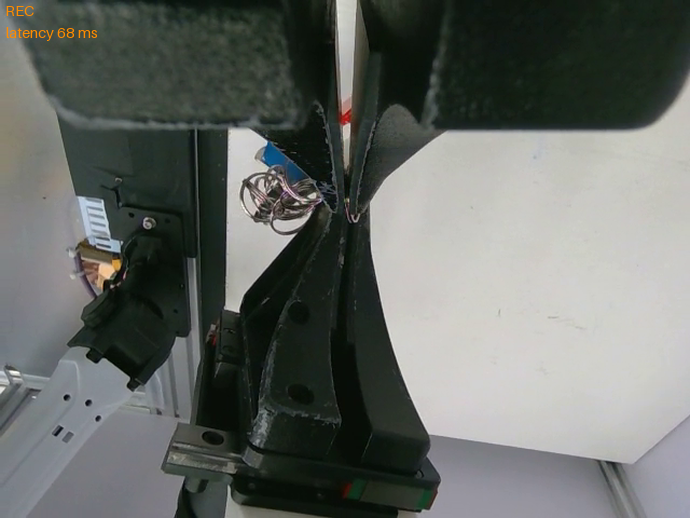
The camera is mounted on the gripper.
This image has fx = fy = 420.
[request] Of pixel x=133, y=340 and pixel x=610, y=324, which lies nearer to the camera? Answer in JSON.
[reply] {"answer": "pixel x=133, y=340"}
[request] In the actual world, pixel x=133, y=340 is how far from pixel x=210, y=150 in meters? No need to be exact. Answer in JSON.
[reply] {"answer_m": 0.20}
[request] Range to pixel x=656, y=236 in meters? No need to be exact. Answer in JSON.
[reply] {"answer_m": 0.46}
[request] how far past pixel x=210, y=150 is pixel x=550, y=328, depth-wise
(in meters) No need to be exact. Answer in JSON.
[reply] {"answer_m": 0.12}
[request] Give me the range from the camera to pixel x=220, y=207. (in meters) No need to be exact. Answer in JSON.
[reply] {"answer_m": 0.47}
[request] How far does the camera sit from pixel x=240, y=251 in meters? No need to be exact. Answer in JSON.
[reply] {"answer_m": 0.50}
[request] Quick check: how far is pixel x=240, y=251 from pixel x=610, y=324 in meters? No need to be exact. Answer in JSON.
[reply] {"answer_m": 0.47}
